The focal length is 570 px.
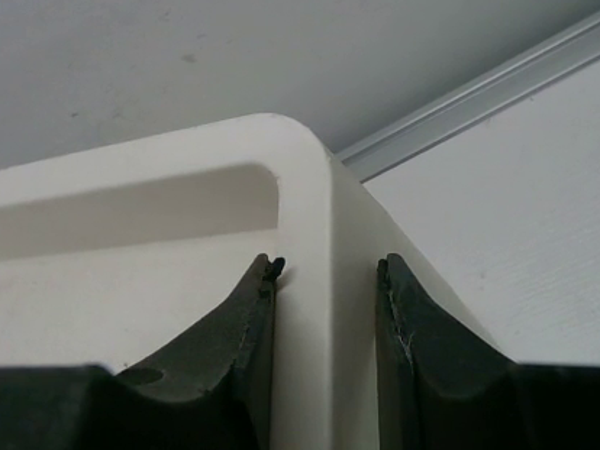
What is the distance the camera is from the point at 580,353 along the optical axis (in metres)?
0.339

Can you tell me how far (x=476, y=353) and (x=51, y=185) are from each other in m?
0.144

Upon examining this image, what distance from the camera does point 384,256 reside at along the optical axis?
15.4 cm

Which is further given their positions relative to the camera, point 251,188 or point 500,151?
point 500,151

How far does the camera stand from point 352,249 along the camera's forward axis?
136 mm

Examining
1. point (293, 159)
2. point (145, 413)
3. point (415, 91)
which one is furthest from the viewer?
point (415, 91)

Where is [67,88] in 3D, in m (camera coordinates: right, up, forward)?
(-0.168, 0.099, 0.414)

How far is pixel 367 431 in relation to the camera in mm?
121

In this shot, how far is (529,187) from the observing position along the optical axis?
1.301 ft

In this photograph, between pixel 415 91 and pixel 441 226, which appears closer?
pixel 441 226

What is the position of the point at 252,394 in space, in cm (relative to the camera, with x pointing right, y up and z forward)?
(-0.7, -2.6, 9.2)

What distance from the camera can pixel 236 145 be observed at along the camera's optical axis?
0.151m

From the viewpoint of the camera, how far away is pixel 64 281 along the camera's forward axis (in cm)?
21.3

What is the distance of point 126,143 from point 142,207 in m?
0.020

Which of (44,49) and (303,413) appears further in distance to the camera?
(44,49)

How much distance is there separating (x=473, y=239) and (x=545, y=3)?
0.207 meters

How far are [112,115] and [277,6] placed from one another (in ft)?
0.505

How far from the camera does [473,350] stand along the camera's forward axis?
85 millimetres

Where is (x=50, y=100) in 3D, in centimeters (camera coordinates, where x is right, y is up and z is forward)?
(-18.3, 9.2, 41.9)

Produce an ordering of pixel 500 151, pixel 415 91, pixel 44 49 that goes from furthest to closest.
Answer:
pixel 415 91 → pixel 500 151 → pixel 44 49

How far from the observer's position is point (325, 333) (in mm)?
118

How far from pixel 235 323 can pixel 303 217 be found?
0.039 meters

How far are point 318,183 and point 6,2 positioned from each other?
0.316m
